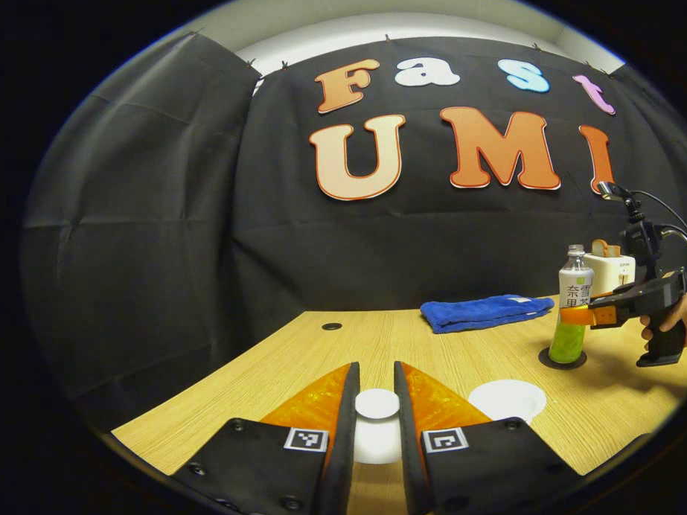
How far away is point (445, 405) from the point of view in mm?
83

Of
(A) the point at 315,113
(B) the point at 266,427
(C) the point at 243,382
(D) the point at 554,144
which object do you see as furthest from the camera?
(A) the point at 315,113

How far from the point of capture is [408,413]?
0.266 ft

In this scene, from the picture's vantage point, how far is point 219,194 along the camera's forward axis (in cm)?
69.9

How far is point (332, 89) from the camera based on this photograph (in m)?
0.699

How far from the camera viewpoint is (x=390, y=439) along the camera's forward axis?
7.3 centimetres

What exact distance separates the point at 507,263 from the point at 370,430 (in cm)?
72.1

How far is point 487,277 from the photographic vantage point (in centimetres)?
63.2

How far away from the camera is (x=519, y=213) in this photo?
564 mm

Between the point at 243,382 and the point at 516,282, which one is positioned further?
the point at 516,282

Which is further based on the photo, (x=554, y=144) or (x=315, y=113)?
(x=315, y=113)

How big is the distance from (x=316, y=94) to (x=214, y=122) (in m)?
0.404

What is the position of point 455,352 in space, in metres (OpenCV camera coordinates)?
(0.227, 0.225, 0.416)

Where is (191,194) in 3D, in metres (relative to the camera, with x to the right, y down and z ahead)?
(-0.465, -0.214, 0.589)

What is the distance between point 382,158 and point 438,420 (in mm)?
734

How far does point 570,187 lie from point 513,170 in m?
0.217

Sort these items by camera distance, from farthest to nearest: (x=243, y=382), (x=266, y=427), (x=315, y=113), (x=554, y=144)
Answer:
(x=315, y=113) → (x=554, y=144) → (x=243, y=382) → (x=266, y=427)

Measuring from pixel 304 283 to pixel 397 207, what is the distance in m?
0.414

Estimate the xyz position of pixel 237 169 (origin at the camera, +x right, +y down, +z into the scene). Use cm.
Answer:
(-41.3, -37.5, 78.3)

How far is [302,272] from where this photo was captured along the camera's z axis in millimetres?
787

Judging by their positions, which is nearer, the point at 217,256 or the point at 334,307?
the point at 217,256

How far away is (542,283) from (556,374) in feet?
1.550

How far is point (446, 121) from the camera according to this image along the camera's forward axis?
0.586 meters
